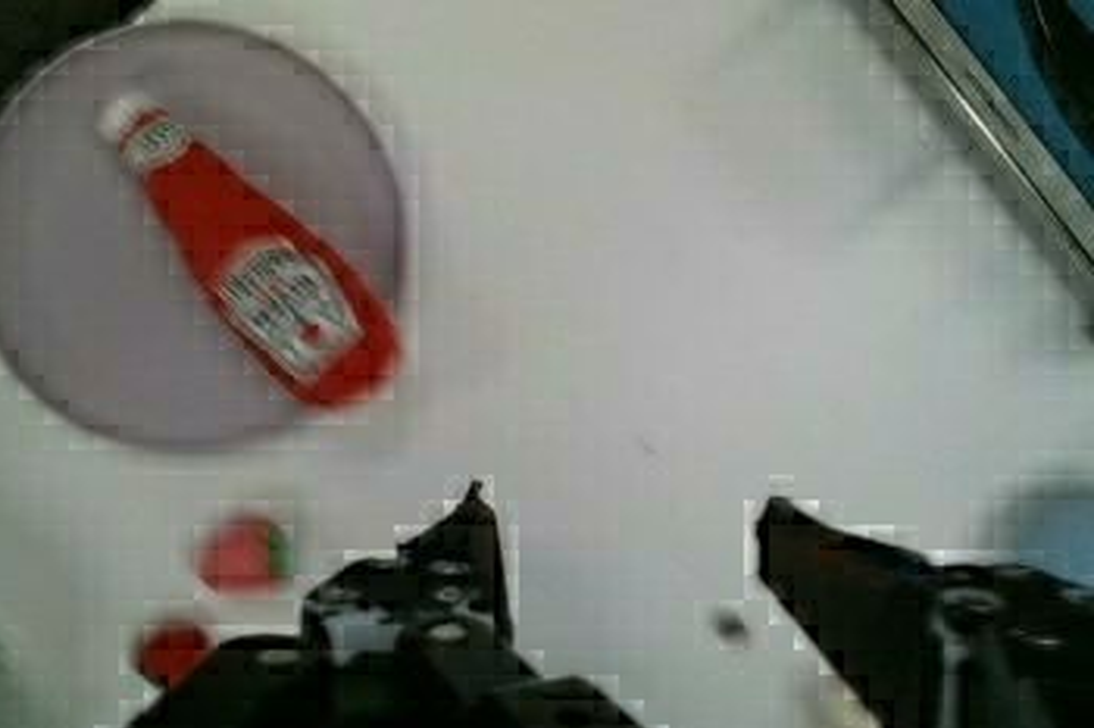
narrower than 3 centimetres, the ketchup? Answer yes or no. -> no
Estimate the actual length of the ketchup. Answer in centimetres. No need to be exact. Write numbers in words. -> twenty-one centimetres
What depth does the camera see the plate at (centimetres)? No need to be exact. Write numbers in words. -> fifty-three centimetres
